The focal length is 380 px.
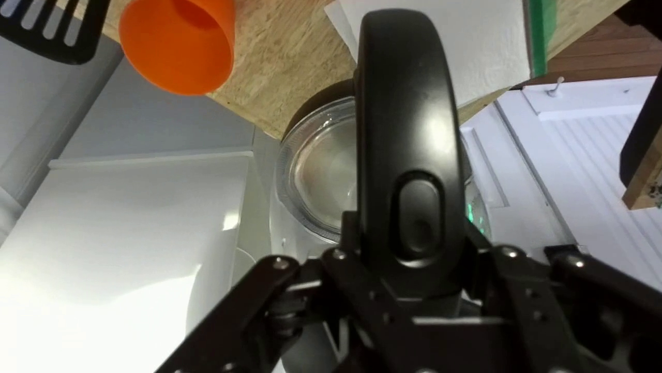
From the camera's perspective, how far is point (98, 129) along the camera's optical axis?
618 mm

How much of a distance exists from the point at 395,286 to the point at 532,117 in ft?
4.611

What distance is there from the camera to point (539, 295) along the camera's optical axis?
0.315 feet

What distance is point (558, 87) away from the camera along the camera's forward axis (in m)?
1.420

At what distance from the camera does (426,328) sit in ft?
0.295

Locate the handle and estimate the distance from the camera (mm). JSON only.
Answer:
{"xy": [408, 129], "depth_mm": 139}

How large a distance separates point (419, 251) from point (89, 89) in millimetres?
748

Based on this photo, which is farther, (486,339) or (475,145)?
(475,145)

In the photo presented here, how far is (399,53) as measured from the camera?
0.480ft

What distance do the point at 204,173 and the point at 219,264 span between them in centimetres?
14.9

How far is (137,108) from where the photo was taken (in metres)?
0.647

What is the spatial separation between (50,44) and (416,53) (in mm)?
291

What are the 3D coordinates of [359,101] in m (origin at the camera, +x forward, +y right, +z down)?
(0.150, 0.010, -0.034)

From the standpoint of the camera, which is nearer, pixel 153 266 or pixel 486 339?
pixel 486 339

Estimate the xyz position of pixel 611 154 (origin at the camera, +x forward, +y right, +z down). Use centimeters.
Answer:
(120.8, 88.1, -10.8)

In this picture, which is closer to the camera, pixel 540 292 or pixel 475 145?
pixel 540 292

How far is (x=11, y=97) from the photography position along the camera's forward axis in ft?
1.693

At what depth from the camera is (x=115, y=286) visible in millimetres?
431
